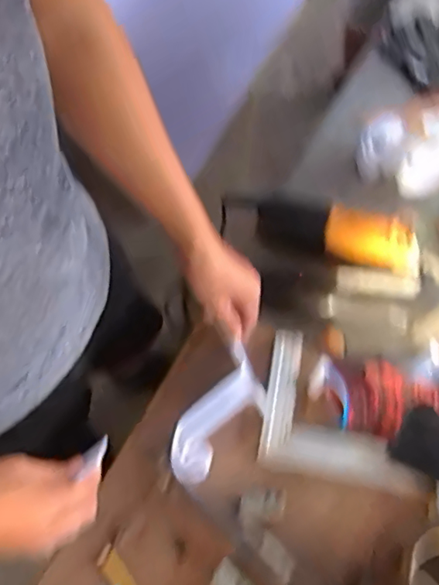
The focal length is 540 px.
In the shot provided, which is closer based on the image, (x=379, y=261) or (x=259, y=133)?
(x=379, y=261)

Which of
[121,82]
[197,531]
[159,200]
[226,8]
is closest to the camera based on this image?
[121,82]

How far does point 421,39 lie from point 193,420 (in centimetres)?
67.2

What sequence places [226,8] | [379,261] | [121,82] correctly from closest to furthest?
1. [121,82]
2. [379,261]
3. [226,8]

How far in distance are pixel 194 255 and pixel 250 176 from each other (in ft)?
3.819

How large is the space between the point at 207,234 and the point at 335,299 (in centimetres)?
22.1

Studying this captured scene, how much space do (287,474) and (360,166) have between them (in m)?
0.447

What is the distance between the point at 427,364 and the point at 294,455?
0.676 feet

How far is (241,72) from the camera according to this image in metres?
1.672

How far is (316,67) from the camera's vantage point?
1.696 meters

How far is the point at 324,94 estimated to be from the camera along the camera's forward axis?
5.466ft

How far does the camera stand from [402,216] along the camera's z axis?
2.196 feet

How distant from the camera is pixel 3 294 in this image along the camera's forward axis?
0.367 m

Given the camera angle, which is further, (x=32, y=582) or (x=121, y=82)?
(x=32, y=582)

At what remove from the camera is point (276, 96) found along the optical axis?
5.671 feet

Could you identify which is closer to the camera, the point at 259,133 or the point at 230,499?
the point at 230,499

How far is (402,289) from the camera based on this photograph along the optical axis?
680 millimetres

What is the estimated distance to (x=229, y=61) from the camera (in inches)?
65.39

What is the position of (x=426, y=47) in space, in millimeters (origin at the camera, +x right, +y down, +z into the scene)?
(318, -376, 833)

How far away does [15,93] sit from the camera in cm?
32.8

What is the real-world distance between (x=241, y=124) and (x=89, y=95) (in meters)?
1.290

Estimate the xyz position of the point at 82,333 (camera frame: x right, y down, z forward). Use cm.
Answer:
(-14.7, 4.4, 57.8)

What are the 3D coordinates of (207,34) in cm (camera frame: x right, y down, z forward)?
(-3.4, -77.6, 164.7)
